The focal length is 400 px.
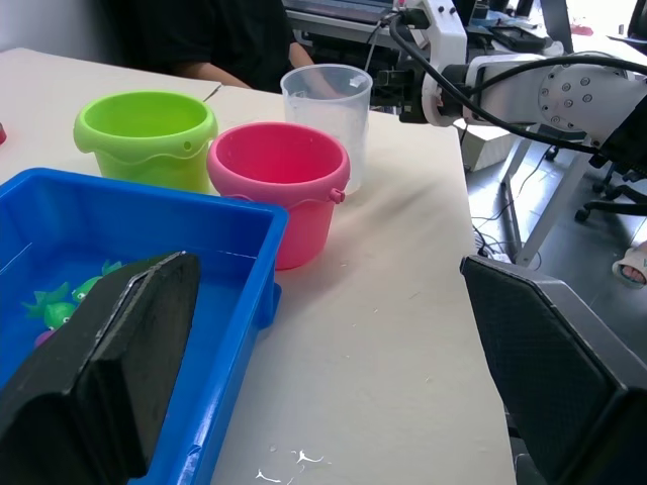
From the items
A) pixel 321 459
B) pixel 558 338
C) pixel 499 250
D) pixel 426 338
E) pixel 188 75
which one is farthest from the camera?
pixel 499 250

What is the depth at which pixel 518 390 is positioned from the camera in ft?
0.240

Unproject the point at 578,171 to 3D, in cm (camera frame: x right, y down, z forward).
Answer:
(78.3, -21.9, 119.6)

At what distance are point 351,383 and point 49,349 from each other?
23.2 centimetres

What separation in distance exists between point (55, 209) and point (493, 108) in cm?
36.6

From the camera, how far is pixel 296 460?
8.76 inches

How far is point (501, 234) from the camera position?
1.572 meters

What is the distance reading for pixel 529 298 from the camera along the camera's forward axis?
0.231 ft

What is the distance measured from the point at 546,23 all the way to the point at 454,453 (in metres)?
1.276

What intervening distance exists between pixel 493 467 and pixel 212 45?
3.054 ft

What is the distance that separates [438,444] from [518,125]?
10.75 inches

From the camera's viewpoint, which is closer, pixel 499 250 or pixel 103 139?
pixel 103 139

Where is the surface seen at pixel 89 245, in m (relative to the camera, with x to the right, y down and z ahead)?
(-0.184, 0.002, 0.312)

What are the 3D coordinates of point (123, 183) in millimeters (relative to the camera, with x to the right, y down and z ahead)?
(-148, -44, 294)

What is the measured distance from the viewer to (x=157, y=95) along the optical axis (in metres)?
0.392

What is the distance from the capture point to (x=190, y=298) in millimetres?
89

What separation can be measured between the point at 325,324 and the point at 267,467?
0.110 metres

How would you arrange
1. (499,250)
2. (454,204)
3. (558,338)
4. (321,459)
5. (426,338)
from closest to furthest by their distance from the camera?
1. (558,338)
2. (321,459)
3. (426,338)
4. (454,204)
5. (499,250)

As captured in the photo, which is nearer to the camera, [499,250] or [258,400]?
[258,400]

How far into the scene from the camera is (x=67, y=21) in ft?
2.680

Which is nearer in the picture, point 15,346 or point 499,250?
point 15,346

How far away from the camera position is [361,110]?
38.4 centimetres

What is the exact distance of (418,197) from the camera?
1.537 feet
